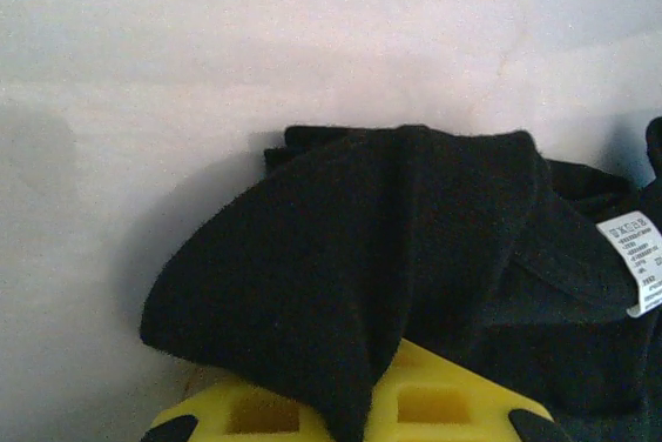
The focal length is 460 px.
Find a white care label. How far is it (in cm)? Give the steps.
Position in the image: (642, 262)
Opposite edges: (627, 214), (659, 305)
Size in the image = √((659 − 627)² + (305 − 214)²) = 96 px
Physical size ≈ 2.7 cm
Depth = focal length × physical size / size in the image = 460 × 2.7 / 96 = 12.9 cm
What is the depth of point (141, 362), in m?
0.075
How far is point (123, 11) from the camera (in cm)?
7.2
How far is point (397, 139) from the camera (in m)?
0.082
